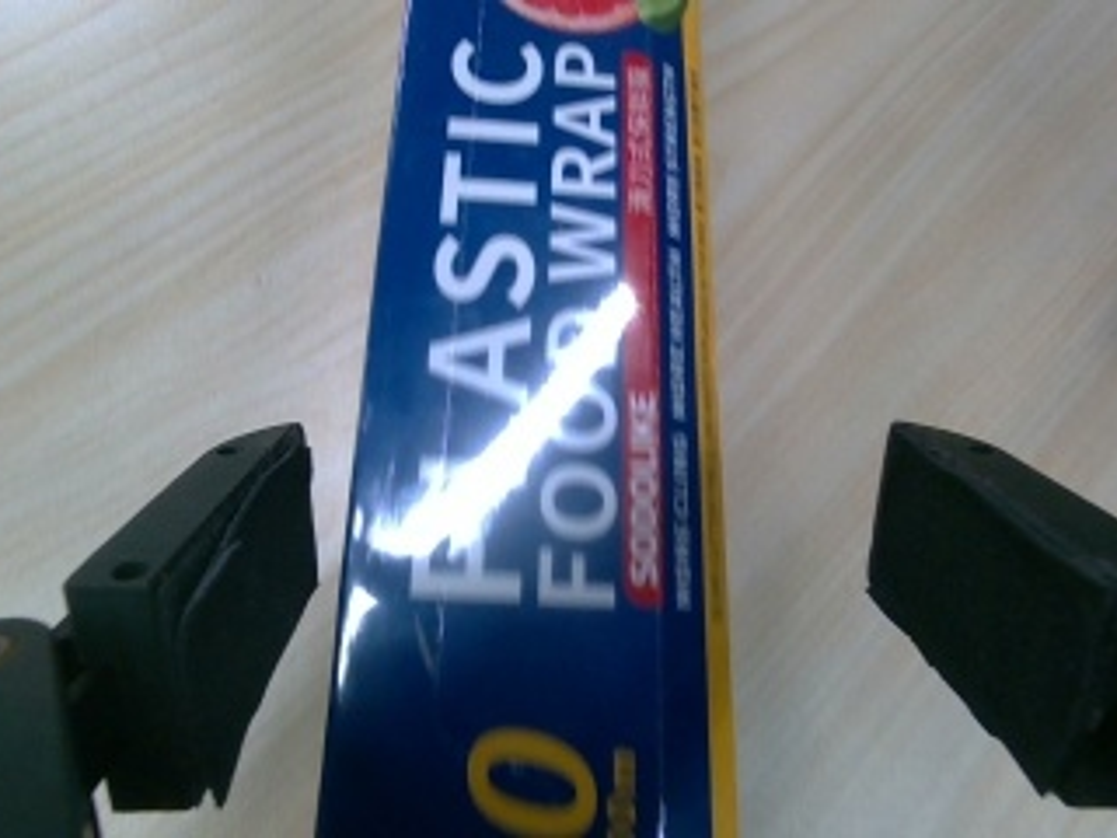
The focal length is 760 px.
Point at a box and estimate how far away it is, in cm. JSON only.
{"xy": [532, 672], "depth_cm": 9.7}
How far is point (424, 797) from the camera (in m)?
0.092
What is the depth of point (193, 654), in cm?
6.8
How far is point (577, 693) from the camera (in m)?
0.097
